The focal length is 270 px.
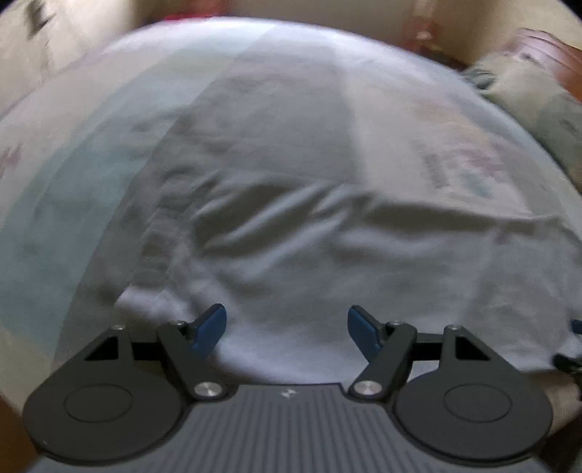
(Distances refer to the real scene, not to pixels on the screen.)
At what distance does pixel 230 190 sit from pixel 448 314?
21.8cm

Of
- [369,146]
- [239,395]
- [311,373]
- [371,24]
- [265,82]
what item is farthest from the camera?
[371,24]

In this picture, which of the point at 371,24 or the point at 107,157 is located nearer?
the point at 107,157

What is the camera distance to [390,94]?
0.466 m

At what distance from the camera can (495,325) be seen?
19.0cm

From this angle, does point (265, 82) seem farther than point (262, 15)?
No

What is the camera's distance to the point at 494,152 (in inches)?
16.94

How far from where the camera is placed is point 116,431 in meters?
0.039

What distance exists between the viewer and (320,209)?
23.7cm

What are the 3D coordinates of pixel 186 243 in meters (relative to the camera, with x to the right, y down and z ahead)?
(-0.078, -0.001, 0.197)

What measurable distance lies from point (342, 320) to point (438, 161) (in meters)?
0.302

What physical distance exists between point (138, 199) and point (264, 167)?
126 millimetres

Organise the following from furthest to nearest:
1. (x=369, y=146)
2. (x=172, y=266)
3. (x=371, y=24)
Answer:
(x=371, y=24)
(x=369, y=146)
(x=172, y=266)

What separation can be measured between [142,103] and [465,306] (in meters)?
0.472

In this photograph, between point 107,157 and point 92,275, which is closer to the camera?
point 92,275

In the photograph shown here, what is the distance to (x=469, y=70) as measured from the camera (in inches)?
40.44

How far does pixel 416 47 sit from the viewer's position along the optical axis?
1600 millimetres

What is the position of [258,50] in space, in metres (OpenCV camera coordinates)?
(-0.070, -0.469, 0.528)

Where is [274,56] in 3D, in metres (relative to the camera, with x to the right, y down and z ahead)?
(-0.031, -0.432, 0.509)

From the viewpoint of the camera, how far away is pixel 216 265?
193 millimetres

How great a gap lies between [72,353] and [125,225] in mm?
116

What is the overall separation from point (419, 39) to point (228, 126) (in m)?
2.192

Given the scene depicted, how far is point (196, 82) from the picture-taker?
37.4cm
